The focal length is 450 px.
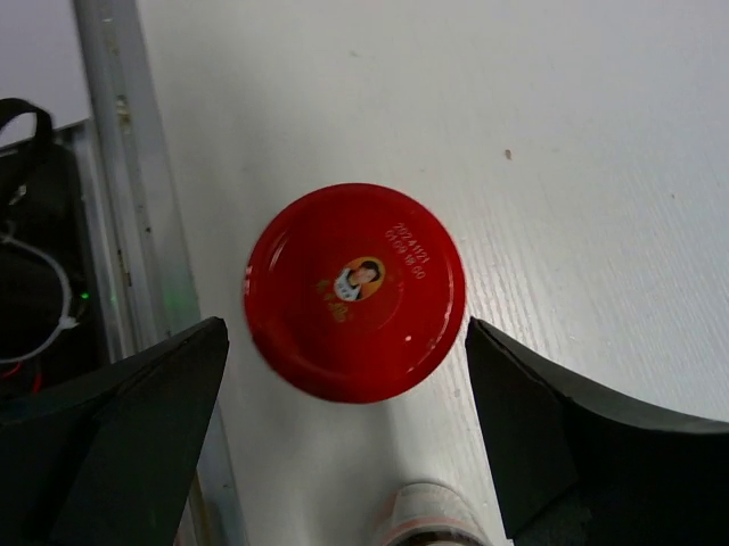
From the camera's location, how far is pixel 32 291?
22.9cm

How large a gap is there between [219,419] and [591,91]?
0.303 meters

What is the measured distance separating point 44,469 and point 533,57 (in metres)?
0.320

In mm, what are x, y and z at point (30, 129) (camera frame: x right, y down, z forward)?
(-209, -94, 275)

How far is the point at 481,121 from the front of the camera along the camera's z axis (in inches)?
10.98

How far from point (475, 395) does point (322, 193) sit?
78 millimetres

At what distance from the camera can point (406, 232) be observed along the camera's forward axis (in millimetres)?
131

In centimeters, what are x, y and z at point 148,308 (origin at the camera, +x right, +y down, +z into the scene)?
(-13.6, 1.8, 27.9)

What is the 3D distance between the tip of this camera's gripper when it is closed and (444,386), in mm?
123

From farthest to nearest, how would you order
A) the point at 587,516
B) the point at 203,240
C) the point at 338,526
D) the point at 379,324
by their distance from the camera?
the point at 203,240 → the point at 338,526 → the point at 379,324 → the point at 587,516

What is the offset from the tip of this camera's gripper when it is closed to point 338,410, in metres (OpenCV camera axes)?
(-0.008, 0.057, 0.103)

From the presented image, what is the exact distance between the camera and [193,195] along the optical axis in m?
0.278

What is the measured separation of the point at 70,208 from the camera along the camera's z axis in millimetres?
273

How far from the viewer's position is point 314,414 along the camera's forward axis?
252 millimetres

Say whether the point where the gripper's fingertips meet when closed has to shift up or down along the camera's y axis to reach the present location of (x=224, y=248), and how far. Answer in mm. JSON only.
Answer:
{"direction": "up", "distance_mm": 36}

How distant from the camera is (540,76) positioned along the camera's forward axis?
283mm

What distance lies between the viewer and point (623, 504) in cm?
6.2

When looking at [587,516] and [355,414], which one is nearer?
[587,516]

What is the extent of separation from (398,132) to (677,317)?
197mm

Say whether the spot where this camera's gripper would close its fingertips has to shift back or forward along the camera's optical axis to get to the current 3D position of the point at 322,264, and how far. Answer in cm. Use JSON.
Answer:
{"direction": "back", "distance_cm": 1.9}

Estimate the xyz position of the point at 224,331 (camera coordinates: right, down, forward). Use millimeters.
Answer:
(-47, 18, 151)

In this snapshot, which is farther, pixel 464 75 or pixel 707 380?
pixel 464 75

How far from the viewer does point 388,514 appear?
219 millimetres

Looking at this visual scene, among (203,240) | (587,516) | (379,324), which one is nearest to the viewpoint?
(587,516)

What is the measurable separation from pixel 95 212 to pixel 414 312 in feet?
0.814

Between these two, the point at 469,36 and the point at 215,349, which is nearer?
the point at 215,349

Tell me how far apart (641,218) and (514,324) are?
10.1cm
